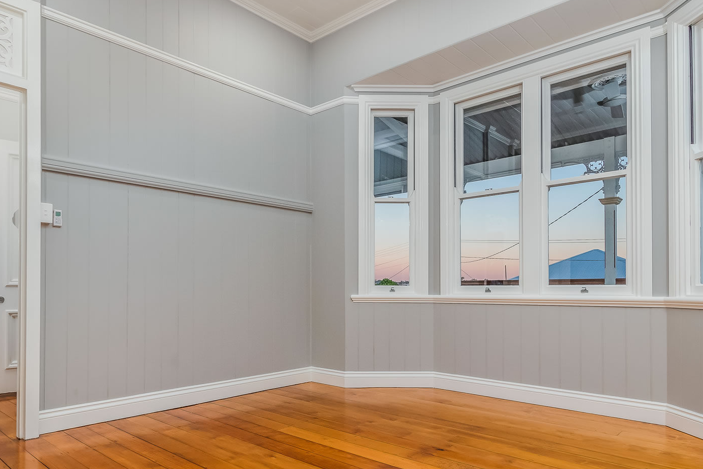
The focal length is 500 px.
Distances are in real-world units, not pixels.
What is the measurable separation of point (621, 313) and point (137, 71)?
3.59m

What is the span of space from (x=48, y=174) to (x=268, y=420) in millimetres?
2032

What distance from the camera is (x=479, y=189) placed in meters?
4.23

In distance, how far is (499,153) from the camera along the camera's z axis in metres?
4.18

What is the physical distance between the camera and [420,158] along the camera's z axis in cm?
446

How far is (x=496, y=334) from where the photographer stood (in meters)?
3.95

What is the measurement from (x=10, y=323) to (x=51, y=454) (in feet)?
6.58

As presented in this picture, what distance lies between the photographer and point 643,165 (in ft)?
11.3

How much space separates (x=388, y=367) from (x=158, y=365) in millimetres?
1914

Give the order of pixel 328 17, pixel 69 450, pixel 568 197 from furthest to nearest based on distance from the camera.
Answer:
1. pixel 328 17
2. pixel 568 197
3. pixel 69 450

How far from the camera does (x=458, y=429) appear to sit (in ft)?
9.87

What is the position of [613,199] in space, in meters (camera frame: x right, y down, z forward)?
(1.76, -0.22, 3.63)

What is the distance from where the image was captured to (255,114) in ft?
13.8

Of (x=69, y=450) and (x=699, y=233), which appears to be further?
(x=699, y=233)

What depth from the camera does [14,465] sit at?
86.7 inches

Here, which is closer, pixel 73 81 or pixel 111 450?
pixel 111 450

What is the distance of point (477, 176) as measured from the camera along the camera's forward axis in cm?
427

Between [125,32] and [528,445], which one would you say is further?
[125,32]

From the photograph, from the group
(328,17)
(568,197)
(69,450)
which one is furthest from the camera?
(328,17)

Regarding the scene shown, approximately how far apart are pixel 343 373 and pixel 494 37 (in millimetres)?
2820

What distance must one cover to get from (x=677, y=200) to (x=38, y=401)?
3.96 meters

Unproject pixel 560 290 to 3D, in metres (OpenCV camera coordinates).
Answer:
(1.50, 0.42, 3.77)

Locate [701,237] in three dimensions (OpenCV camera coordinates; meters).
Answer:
(2.03, 0.03, 3.15)
